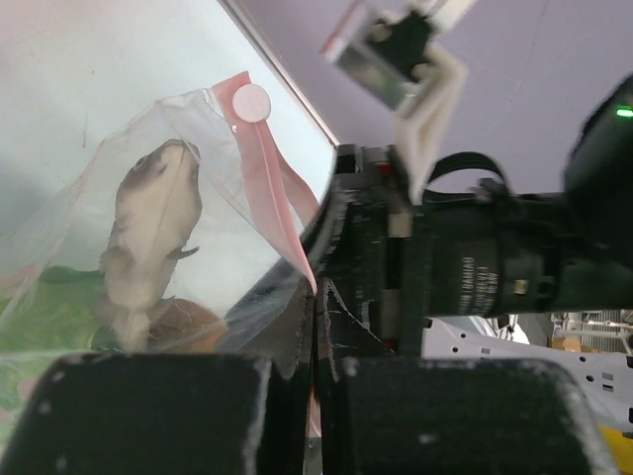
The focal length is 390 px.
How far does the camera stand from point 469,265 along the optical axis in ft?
0.526

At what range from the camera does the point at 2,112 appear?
0.319 m

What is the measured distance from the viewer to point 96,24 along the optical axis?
378mm

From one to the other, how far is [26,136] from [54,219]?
0.248 ft

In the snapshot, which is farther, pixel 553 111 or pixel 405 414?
pixel 553 111

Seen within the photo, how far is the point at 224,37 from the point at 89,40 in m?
0.163

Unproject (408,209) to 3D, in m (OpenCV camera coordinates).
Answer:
(0.034, -0.012, 0.149)

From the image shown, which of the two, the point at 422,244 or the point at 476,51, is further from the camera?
the point at 476,51

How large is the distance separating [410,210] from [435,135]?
1.15 inches

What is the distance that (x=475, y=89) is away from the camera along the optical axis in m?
0.511

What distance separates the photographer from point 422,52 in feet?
0.442

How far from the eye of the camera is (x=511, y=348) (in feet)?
1.280

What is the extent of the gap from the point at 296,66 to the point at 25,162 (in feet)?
1.308

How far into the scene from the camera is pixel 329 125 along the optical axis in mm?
655

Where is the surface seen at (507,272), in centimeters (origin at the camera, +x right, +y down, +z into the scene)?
(7.8, 1.3, 15.9)

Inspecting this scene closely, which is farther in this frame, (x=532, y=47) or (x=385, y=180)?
(x=532, y=47)

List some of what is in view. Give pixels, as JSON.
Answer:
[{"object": "pinkish-red zip strip", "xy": [265, 183]}]

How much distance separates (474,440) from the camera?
30 millimetres
